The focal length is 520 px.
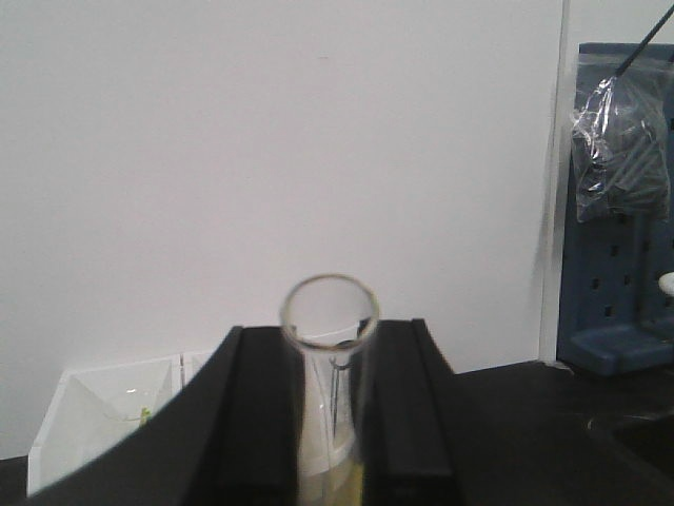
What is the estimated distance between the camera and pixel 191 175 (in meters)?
0.71

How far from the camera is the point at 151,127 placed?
2.239ft

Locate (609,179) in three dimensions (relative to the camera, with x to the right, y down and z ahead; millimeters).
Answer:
(440, -81, 805)

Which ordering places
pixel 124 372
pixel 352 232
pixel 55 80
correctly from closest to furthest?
pixel 55 80 < pixel 124 372 < pixel 352 232

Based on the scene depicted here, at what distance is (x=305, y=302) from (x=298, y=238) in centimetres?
66.3

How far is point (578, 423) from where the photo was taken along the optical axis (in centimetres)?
75.7

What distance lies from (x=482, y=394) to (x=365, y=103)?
49.7 centimetres

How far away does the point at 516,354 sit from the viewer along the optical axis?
0.94 meters

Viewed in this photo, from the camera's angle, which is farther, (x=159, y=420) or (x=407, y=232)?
(x=407, y=232)

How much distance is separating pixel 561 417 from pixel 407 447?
0.81 metres

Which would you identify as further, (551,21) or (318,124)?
(551,21)

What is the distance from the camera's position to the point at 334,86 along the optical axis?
0.74 m

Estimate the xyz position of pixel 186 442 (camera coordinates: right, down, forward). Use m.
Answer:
(-0.020, 0.030, 0.075)

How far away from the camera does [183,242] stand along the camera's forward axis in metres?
0.72

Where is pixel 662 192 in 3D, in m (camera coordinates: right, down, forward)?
(0.547, -0.064, 0.843)

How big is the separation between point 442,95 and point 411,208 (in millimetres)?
179

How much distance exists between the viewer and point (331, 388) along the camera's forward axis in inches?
3.91

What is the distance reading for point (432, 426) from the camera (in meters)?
0.08

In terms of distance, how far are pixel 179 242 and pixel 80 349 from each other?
0.19 meters

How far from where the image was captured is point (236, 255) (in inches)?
29.47

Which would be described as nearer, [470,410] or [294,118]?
[470,410]

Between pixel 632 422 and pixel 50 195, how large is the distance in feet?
2.82

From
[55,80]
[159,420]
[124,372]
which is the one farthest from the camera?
[124,372]
